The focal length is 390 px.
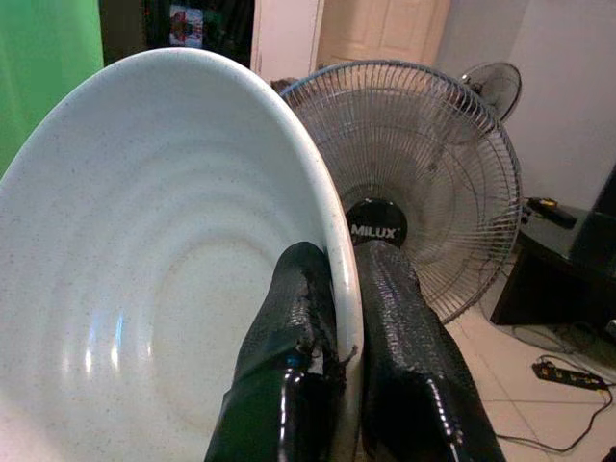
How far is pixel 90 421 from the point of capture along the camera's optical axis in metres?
0.14

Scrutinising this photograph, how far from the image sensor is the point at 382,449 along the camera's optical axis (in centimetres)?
5.9

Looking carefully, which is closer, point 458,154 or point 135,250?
point 135,250

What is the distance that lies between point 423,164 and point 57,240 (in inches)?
17.91

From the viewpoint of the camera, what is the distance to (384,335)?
61 mm

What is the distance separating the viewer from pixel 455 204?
1.729 ft

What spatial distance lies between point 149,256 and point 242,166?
0.06 meters

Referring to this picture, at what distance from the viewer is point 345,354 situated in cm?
6.4

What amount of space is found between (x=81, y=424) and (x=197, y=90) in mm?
120

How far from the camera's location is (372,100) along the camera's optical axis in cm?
50.4

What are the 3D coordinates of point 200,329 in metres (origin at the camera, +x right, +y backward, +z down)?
(-0.037, -0.136, 0.035)

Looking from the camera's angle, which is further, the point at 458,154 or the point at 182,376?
the point at 458,154

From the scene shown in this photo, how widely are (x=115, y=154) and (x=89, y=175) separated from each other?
1.3 cm

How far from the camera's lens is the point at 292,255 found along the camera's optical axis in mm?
79

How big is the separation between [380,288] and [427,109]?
0.48m

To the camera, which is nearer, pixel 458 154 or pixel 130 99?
pixel 130 99

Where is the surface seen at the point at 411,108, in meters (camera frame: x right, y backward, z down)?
(0.136, -0.502, -0.154)

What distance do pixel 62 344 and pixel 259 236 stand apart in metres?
0.09

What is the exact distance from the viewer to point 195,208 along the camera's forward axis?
14.0 cm

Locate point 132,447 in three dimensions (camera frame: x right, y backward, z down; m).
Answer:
(-0.058, -0.131, 0.074)

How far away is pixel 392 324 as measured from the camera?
62mm
